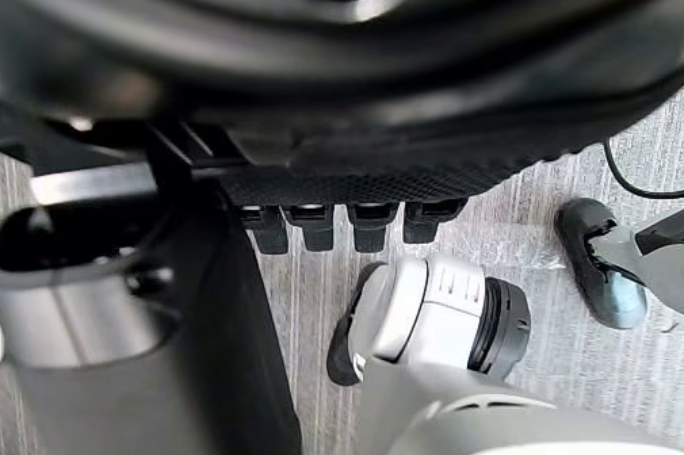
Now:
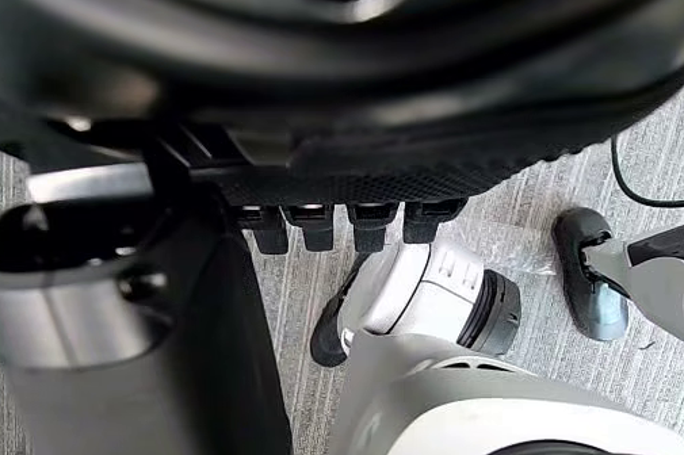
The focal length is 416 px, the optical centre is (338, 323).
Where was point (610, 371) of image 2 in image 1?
[635, 358]
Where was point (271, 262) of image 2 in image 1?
[277, 288]
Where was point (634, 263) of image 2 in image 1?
[644, 252]
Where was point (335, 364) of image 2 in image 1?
[352, 383]
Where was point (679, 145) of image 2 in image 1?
[675, 121]
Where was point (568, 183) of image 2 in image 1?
[565, 174]
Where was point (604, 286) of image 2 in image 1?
[617, 275]
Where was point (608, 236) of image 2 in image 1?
[613, 224]
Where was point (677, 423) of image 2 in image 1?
out of view
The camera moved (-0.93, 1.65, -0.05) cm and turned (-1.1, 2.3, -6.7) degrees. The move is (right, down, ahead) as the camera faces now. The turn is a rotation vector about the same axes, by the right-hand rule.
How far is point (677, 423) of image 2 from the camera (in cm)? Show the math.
Match in image 1: out of view, so can't triangulate
Depth by eye ≈ 67.3 cm
